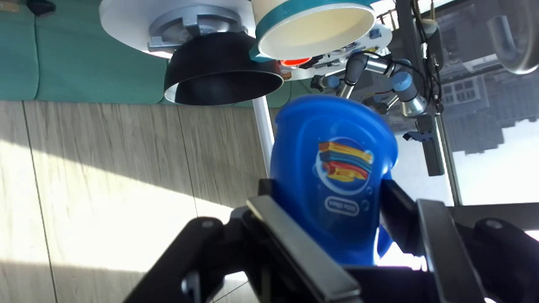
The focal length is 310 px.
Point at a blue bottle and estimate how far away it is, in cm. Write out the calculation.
Location: (334, 155)
Opposite edges: (270, 174), (380, 183)
Apparent span = √((380 - 270)² + (183 - 174)²) = 110 px
True span ≈ 5.4 cm
Distance = focal length · true span / apparent span = 310 · 5.4 / 110 = 15.2 cm
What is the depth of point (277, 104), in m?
3.115
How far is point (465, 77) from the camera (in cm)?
341.3
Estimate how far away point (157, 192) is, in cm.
228.4
